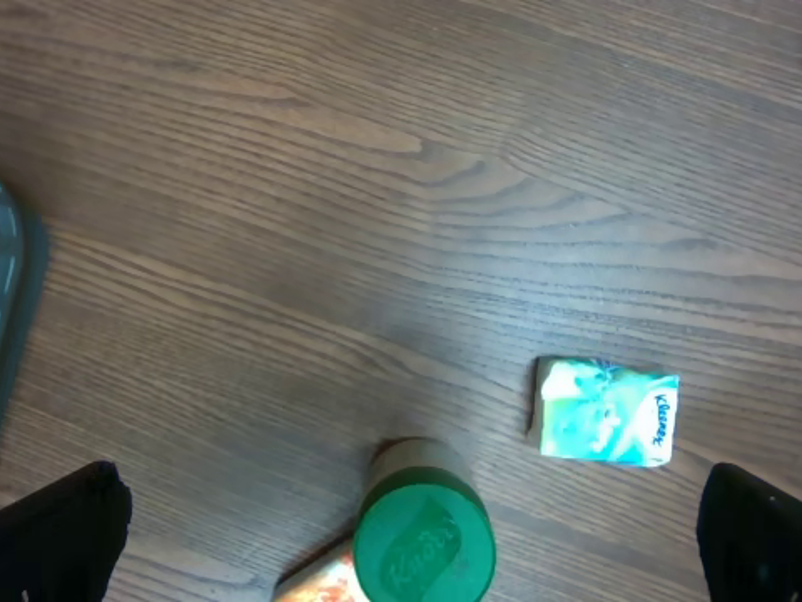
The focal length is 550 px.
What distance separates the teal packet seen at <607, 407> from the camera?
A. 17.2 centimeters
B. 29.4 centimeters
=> B.
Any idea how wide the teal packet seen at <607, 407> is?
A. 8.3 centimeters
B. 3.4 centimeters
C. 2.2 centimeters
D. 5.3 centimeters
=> D.
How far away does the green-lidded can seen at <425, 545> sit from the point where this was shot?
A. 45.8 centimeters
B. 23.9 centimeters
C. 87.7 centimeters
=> B.
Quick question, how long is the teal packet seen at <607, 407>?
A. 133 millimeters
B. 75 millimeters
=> B.
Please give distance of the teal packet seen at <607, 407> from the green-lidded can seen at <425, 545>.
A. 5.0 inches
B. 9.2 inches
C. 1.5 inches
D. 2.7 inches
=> A.
